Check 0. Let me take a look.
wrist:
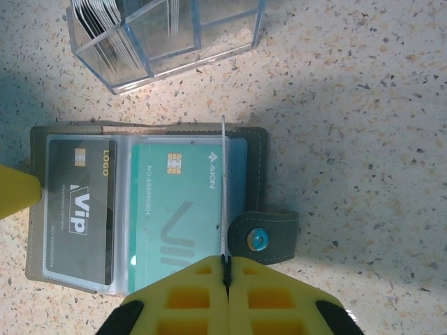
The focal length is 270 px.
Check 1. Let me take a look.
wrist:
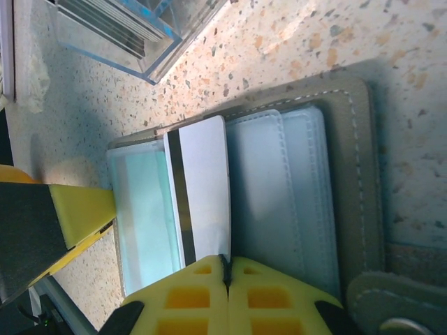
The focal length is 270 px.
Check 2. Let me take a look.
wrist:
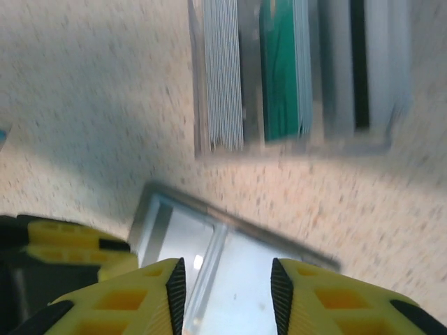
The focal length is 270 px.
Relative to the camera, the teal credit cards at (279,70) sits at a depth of 14.0 cm.
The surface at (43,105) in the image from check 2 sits 27.3 cm from the camera.
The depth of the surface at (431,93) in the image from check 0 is 12.0 cm.
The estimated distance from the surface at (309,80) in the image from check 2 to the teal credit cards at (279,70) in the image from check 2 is 2.4 cm.
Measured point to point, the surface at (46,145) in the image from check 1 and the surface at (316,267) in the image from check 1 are 35.0 cm apart.
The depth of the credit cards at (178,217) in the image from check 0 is 14.5 cm.
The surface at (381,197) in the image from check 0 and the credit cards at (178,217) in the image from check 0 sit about 10.0 cm from each other.
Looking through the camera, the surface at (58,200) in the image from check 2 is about 26.9 cm away.
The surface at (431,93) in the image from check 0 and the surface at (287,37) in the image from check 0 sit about 7.1 cm from each other.
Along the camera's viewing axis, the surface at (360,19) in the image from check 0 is 12.9 cm out.
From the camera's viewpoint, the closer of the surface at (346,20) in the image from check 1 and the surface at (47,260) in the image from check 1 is the surface at (346,20) in the image from check 1.
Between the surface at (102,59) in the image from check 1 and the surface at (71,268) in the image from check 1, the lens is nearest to the surface at (102,59) in the image from check 1.
